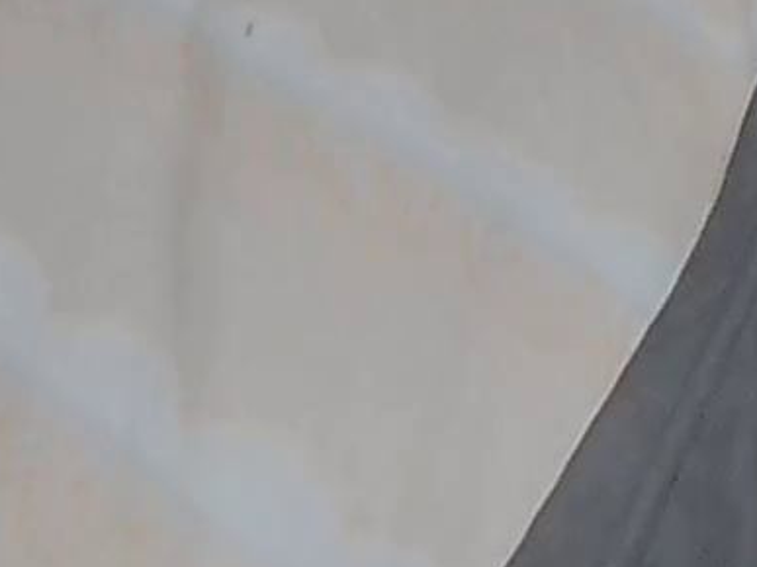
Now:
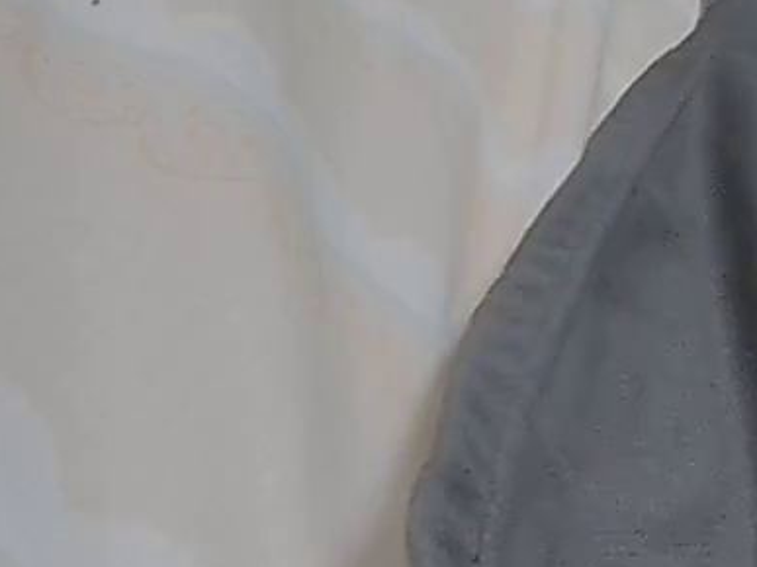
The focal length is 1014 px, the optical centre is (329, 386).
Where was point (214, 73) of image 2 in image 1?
[430, 18]
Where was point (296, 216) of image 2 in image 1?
[558, 128]
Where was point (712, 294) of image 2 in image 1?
out of view
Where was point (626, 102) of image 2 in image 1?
out of view
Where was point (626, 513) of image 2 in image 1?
out of view
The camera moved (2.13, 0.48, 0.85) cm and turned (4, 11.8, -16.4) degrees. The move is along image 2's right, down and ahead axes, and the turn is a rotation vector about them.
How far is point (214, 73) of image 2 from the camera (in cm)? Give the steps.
Match in image 1: (430, 18)
Lens distortion: too large to triangulate
Depth by eye ~ 20.1 cm
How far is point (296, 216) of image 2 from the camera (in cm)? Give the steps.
Match in image 1: (558, 128)
Lens distortion: too large to triangulate
Depth by eye ~ 19.1 cm
